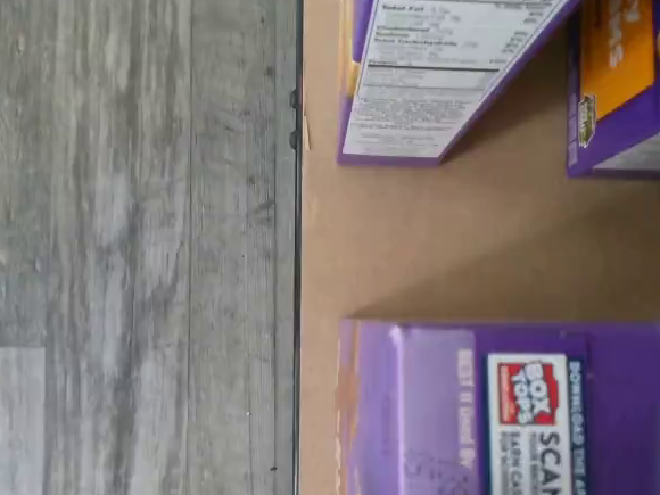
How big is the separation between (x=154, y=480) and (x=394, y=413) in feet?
0.96

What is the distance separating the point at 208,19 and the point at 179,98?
0.157 ft

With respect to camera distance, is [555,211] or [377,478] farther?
[555,211]

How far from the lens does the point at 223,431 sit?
1.219ft

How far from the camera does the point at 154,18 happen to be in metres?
0.39

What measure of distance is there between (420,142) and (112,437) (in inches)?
9.08

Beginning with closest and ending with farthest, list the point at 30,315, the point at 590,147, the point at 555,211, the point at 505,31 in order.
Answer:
the point at 505,31
the point at 590,147
the point at 555,211
the point at 30,315

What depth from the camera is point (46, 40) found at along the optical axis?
1.277 ft

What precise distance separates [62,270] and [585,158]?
0.27 m

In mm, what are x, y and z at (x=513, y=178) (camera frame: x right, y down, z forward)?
(85, -32, 317)

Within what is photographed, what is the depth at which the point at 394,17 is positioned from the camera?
0.16 m

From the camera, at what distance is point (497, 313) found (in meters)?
0.31

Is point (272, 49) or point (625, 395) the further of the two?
point (272, 49)

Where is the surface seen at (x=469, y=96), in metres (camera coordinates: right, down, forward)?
(0.043, -0.047, 0.214)

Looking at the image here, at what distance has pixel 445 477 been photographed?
0.351 feet

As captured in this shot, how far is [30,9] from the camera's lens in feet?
1.28

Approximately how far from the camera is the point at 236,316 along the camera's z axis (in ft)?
1.24

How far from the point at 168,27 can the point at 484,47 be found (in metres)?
0.26

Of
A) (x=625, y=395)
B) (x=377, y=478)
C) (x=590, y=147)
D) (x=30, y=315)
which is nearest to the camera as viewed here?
(x=625, y=395)

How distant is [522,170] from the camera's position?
0.32 meters

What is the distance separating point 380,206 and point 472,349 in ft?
0.69

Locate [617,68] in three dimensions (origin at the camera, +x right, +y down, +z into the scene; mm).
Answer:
(110, -68, 265)

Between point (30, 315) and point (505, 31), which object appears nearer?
point (505, 31)
